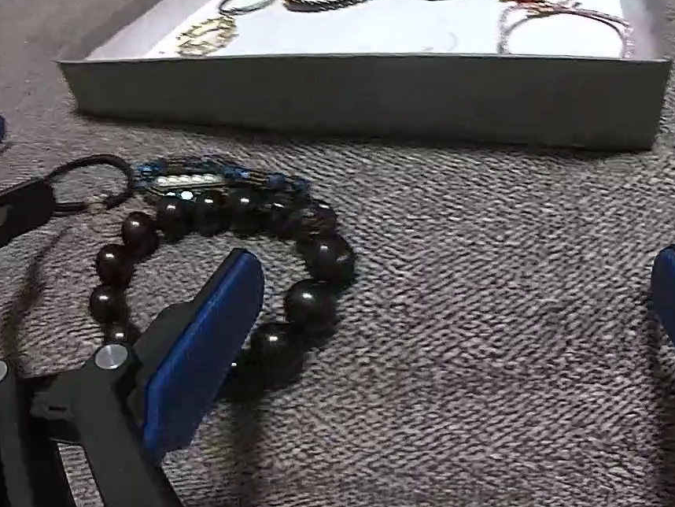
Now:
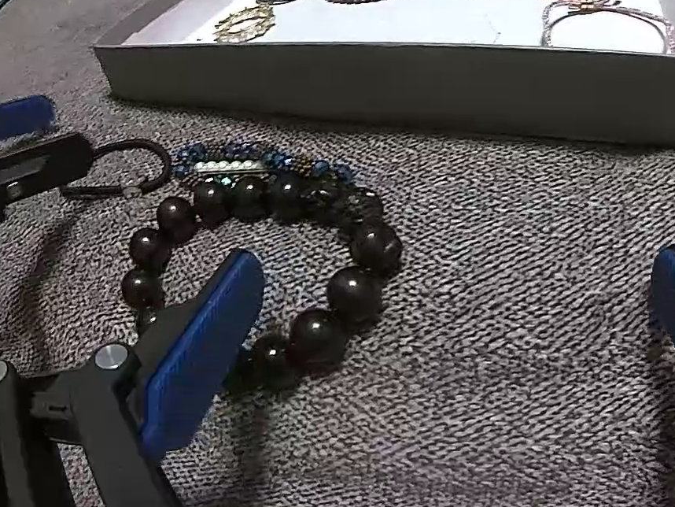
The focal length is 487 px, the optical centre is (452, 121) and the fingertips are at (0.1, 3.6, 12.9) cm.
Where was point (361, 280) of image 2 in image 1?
[317, 293]
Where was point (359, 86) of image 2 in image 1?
[315, 98]
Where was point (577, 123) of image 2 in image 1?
[533, 129]
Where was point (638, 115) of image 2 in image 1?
[594, 119]
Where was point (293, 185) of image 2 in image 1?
[250, 198]
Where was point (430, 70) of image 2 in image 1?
[387, 79]
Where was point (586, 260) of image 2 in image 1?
[540, 267]
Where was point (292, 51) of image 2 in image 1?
[252, 63]
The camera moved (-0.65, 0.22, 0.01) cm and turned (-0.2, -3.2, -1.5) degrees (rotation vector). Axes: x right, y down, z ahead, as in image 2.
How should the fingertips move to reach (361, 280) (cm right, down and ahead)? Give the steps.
Same point in image 1: (317, 293)
Lens distortion: too large to triangulate
Estimated depth ≈ 11.8 cm
Right of the camera ≈ -2.3 cm
Down from the camera ≈ 4.1 cm
From the fingertips = (right, down, depth) − fingertips = (-2.3, 4.1, 11.8) − (0.1, 3.6, 12.9) = (-2.4, 0.5, -1.1) cm
Between the fingers? maybe
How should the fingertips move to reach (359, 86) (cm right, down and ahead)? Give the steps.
Same point in image 1: (315, 98)
Lens distortion: too large to triangulate
Estimated depth ≈ 17.3 cm
Right of the camera = (x − centre x) × depth ÷ focal length = (359 − 452) × 17.3 ÷ 487 = -3.3 cm
Down from the camera = (y − centre y) × depth ÷ focal length = (86 − 121) × 17.3 ÷ 487 = -1.2 cm
From the fingertips = (right, down, depth) − fingertips = (-3.3, -1.2, 17.3) − (0.1, 3.6, 12.9) = (-3.4, -4.8, 4.4) cm
Between the fingers? no
